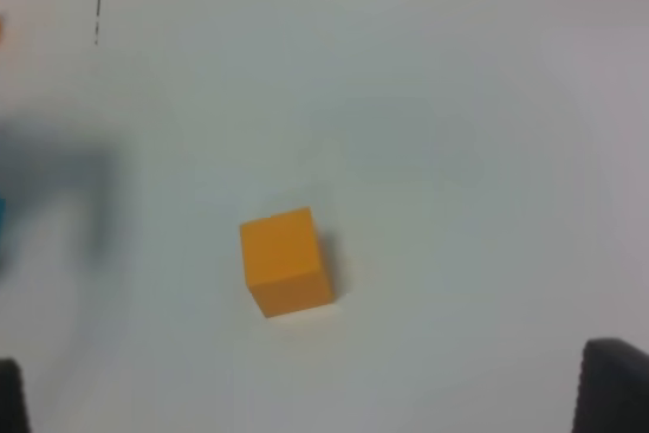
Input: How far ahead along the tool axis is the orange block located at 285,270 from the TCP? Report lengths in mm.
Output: 186 millimeters
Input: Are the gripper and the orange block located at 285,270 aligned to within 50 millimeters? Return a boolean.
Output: False
